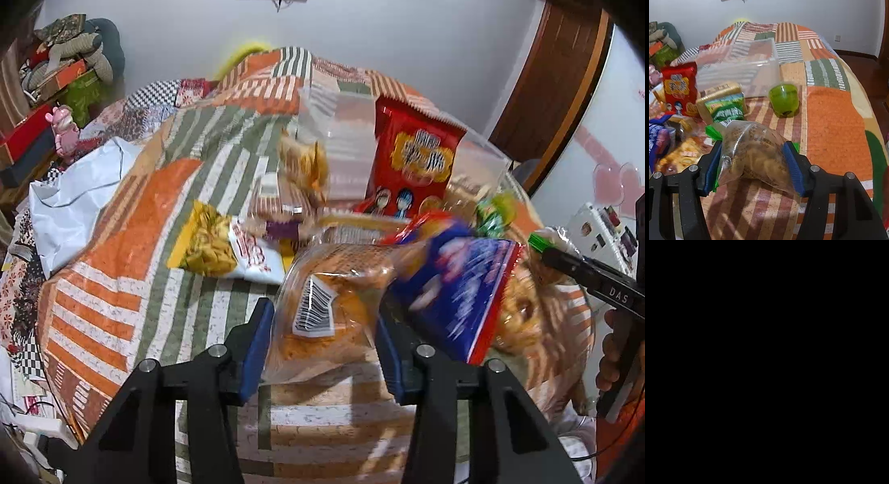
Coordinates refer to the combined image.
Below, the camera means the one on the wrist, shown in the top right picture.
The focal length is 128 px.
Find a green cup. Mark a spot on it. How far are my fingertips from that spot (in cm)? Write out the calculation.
Where the fingertips would meet: at (753, 148), depth ≈ 12.9 cm
Green cup: at (784, 101), depth ≈ 18.9 cm
Ahead = object depth - fingertip depth = 18.9 - 12.9 = 6.0 cm
Right of the fingertips ≈ 4.6 cm
Down from the fingertips ≈ -5.4 cm
Total distance = √(ahead² + right² + down²) = √(6.0² + 4.6² + (-5.4)²) = 9.3 cm
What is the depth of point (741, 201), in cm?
11.1
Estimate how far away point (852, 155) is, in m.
0.12
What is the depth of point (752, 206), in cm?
10.6
